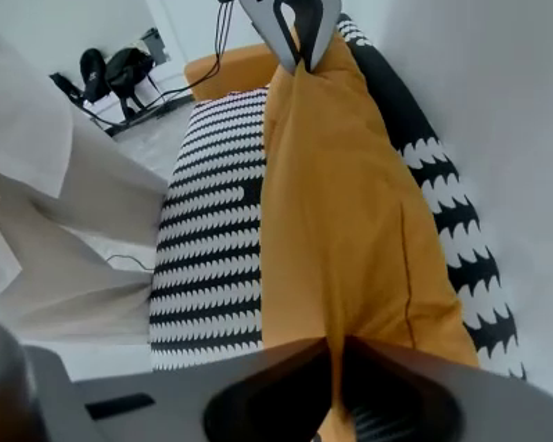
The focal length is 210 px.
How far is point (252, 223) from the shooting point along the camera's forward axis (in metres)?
0.56

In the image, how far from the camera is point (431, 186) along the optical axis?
204 millimetres

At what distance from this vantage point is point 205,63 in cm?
81.2

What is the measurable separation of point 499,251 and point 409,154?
0.556 ft

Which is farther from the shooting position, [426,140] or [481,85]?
[426,140]

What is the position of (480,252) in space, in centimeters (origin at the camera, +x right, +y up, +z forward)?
(20.5, -3.1, 14.7)

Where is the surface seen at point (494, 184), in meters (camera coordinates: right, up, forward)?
(0.217, 0.044, 0.140)

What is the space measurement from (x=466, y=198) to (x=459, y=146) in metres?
0.07

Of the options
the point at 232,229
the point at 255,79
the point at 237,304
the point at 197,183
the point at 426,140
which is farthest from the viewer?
the point at 255,79

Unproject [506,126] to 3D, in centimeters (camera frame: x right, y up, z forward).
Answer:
(20.4, 9.8, 11.2)

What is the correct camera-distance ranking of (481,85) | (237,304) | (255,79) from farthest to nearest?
(255,79), (237,304), (481,85)

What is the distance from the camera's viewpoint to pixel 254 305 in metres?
0.46

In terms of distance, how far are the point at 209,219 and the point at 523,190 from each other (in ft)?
2.07

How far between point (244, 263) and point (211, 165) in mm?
355

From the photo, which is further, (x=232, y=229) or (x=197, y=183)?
(x=197, y=183)

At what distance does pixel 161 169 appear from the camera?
137.5 cm

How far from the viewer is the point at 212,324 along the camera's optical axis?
467 mm

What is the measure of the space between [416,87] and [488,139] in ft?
0.61

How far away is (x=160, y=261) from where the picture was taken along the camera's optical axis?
0.60m

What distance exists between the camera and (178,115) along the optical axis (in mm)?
1657

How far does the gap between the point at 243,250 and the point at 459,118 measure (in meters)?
0.50

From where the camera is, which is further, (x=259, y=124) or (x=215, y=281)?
(x=259, y=124)

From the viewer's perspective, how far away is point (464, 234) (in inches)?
6.38
